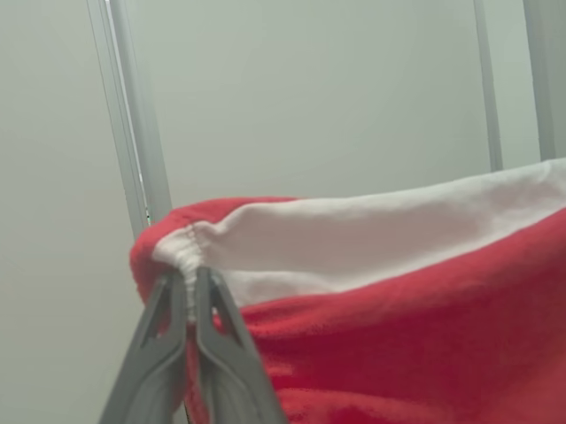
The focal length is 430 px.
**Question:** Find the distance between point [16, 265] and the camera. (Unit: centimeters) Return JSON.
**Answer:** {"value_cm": 52.1}

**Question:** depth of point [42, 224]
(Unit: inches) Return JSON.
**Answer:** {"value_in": 21.2}

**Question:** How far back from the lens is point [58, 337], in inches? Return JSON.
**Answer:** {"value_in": 21.8}

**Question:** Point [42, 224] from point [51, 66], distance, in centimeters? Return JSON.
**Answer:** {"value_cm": 20.4}

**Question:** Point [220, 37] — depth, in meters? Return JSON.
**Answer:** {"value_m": 0.669}

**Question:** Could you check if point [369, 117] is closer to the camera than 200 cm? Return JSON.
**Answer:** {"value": true}

